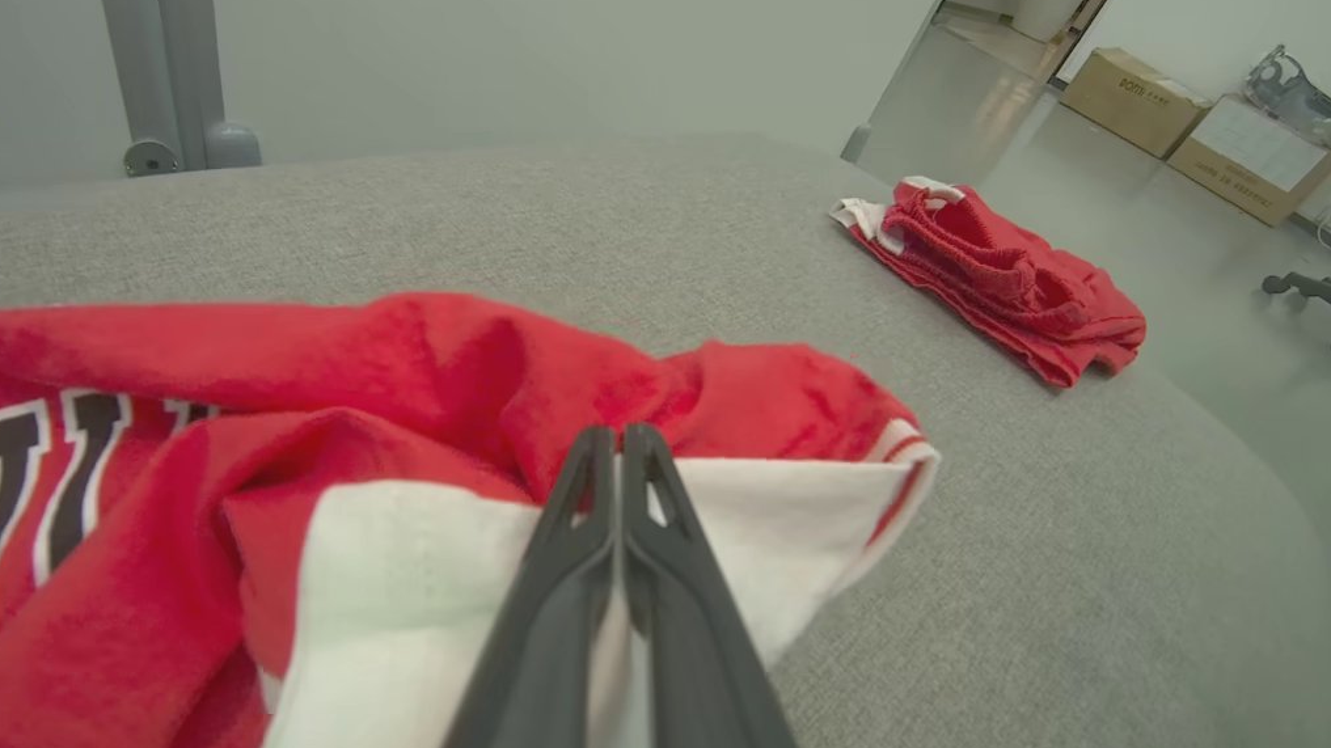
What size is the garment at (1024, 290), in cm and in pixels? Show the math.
True size ≈ 16.3 cm
Endpoints: (893, 196), (1128, 364)
Apparent size = √((1128 - 893)² + (364 - 196)²) = 289 px
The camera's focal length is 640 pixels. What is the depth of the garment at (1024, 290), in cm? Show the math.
Distance from the camera = focal length × true size / apparent size = 640 × 16.3 / 289 = 36.1 cm
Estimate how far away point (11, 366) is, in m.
0.14
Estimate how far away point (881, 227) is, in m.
0.38
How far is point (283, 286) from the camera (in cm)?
21.6
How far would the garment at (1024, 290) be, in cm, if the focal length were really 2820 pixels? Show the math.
Distance from the camera = focal length × true size / apparent size = 2820 × 16.3 / 289 = 159.1 cm
